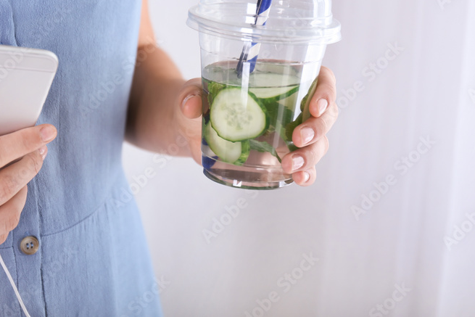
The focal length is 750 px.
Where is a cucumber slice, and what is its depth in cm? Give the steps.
Location: (237, 115)
Edge pixels: (212, 103), (265, 129)
Apparent size = √((265 − 212)² + (129 − 103)²) = 59 px
Physical size ≈ 3.7 cm
Distance = focal length × physical size / apparent size = 750 × 3.7 / 59 = 47.0 cm
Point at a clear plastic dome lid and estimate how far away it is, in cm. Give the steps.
Location: (283, 15)
Edge pixels: (190, 8), (339, 22)
Apparent size = √((339 − 190)² + (22 − 8)²) = 150 px
Physical size ≈ 9.8 cm
Distance = focal length × physical size / apparent size = 750 × 9.8 / 150 = 49.0 cm
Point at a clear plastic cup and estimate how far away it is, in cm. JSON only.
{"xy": [272, 80], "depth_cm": 47.0}
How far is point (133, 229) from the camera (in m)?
0.601
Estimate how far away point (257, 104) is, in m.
0.470
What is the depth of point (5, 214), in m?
0.453
